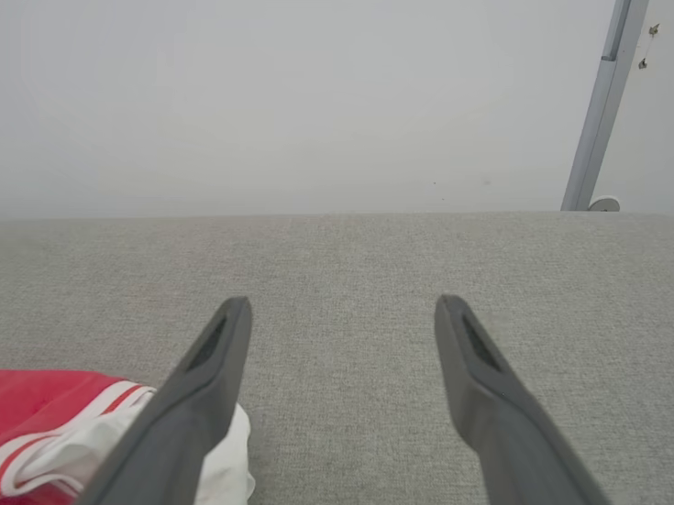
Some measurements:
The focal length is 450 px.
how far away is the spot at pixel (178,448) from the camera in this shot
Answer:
approximately 74 mm
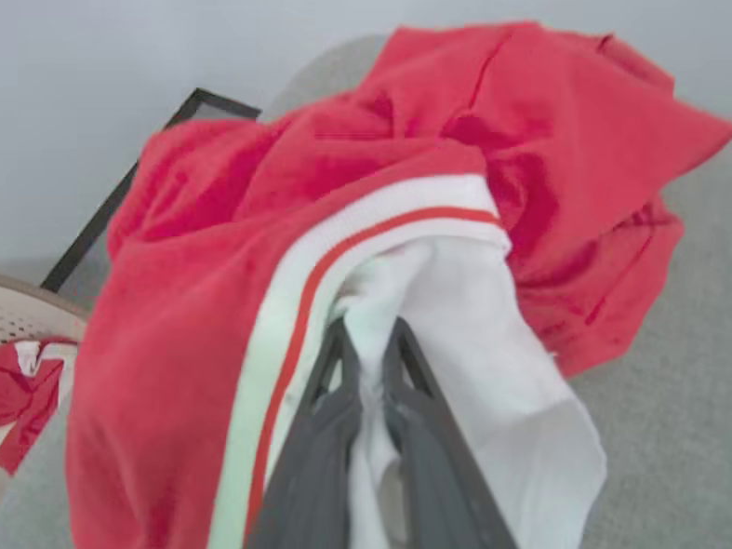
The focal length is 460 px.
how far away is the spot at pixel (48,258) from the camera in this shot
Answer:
approximately 556 mm
